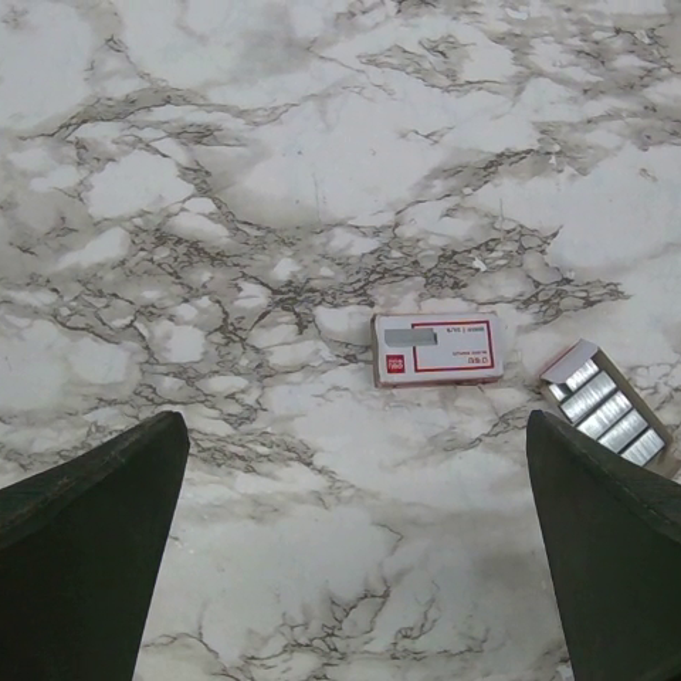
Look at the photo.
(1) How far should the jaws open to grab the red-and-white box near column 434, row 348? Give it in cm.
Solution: Around 3.8 cm.
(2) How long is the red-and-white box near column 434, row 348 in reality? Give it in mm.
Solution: Around 69 mm.
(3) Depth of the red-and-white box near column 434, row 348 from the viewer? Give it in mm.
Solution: Around 328 mm.
